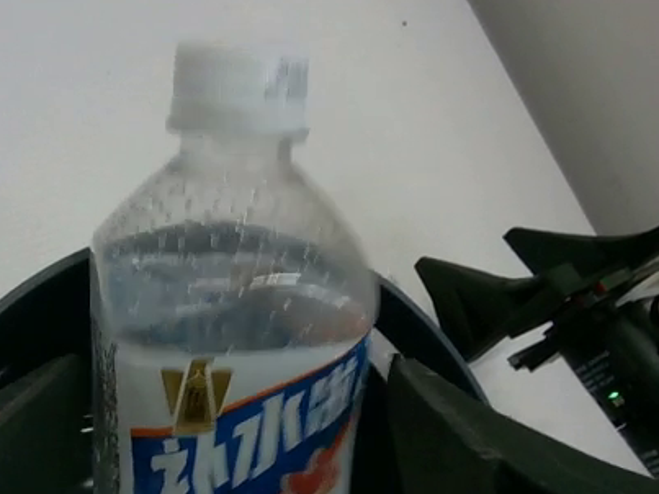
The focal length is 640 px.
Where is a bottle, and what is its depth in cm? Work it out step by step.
Pixel: (233, 290)
Opposite edges: (95, 363), (367, 363)
Span in pixels = 367 − 95 = 272 px
Real span ≈ 5.6 cm
Depth = focal length × real span / span in pixels = 640 × 5.6 / 272 = 13.2 cm
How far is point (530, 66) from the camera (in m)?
0.72
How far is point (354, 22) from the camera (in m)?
0.59
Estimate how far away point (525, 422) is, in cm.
53.5
